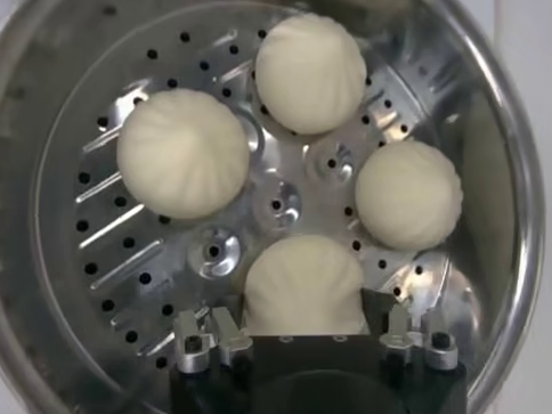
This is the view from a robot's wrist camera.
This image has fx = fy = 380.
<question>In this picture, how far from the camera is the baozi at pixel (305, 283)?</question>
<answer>approximately 229 millimeters</answer>
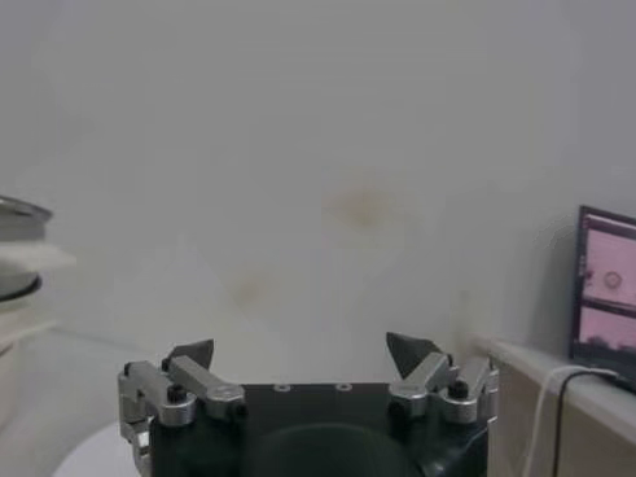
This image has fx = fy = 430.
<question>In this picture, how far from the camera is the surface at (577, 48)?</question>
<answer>approximately 757 millimeters</answer>
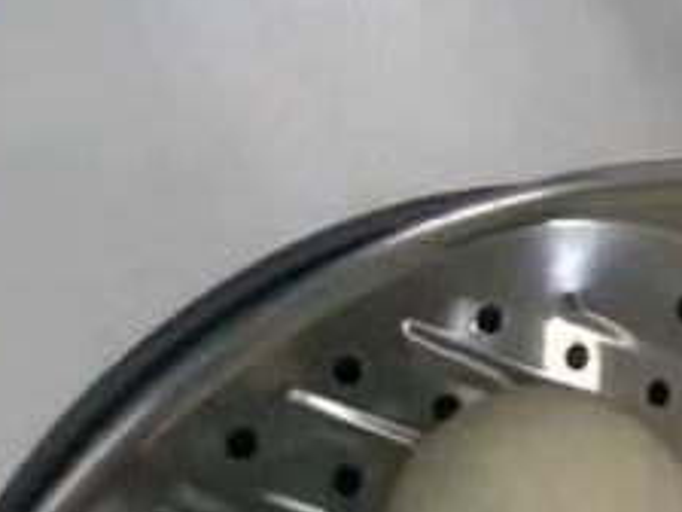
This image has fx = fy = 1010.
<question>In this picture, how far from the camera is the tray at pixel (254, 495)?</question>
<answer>approximately 219 millimeters</answer>
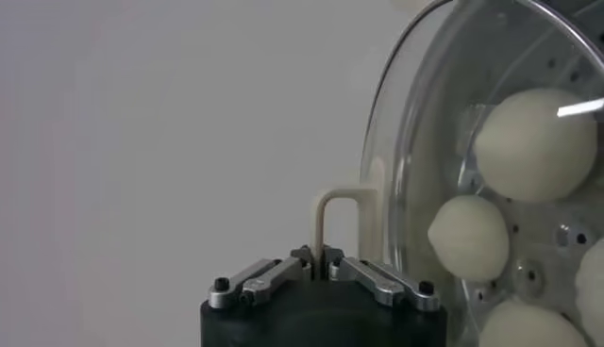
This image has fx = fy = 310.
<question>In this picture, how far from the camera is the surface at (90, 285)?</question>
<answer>approximately 502 millimeters</answer>
